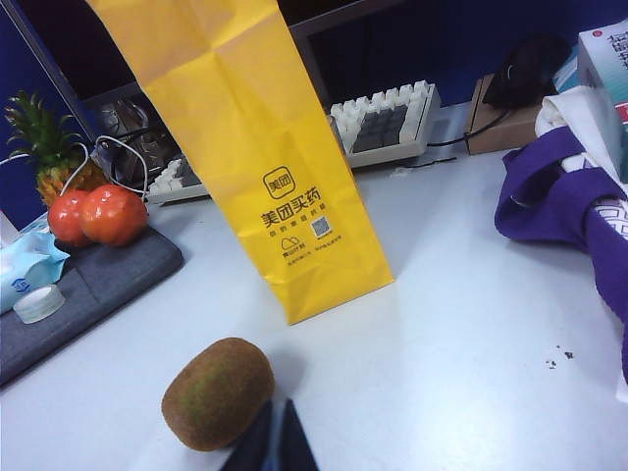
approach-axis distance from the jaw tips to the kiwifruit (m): 0.114
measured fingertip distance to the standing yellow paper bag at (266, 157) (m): 0.222
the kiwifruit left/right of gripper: left
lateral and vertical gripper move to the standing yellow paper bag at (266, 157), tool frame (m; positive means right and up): (-0.031, -0.030)
